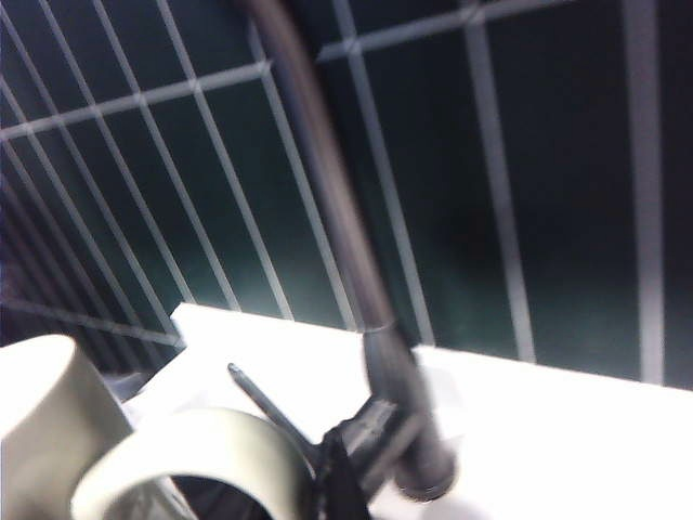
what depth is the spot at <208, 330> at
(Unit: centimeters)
55.6 cm
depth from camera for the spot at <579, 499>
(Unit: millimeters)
323 mm
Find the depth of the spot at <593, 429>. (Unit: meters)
0.346 m
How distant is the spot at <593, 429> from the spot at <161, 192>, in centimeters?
44.6 cm
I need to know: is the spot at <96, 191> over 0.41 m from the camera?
yes
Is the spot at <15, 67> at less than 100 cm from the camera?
yes
